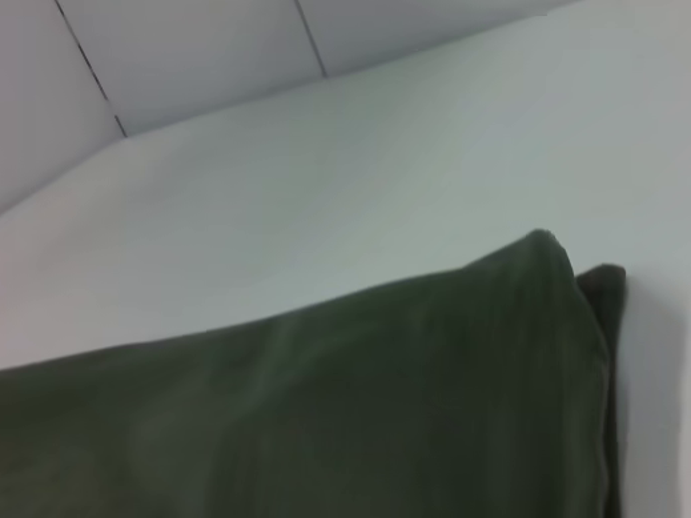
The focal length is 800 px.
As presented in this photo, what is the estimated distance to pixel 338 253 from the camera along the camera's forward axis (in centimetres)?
52.7

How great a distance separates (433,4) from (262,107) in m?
0.265

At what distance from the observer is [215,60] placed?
115.2 centimetres

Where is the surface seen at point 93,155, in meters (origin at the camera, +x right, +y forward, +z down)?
(-0.379, 1.245, -0.157)

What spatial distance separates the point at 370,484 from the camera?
0.939 ft

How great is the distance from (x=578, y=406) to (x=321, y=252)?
28.1 centimetres

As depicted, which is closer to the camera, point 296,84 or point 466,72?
point 466,72

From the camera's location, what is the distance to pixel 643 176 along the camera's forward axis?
45.5 cm

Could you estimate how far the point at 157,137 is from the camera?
46.82 inches

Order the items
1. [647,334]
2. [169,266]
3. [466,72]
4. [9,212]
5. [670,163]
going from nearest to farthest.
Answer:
[647,334], [670,163], [169,266], [466,72], [9,212]

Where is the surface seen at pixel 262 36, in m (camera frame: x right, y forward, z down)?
(-0.111, 1.101, -0.301)

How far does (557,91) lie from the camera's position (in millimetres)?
669

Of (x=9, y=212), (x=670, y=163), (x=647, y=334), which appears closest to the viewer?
(x=647, y=334)

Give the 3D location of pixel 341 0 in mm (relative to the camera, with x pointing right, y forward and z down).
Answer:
(-5, 1028, -328)

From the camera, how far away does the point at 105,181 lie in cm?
104.4

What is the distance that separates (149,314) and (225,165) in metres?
0.353

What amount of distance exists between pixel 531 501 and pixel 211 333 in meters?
0.241

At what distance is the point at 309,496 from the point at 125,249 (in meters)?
0.481

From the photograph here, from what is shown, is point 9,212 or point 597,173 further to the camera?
point 9,212

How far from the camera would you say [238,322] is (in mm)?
488

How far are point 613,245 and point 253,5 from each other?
80.3cm

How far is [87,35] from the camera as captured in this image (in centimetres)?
121.8

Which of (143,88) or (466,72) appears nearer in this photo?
(466,72)
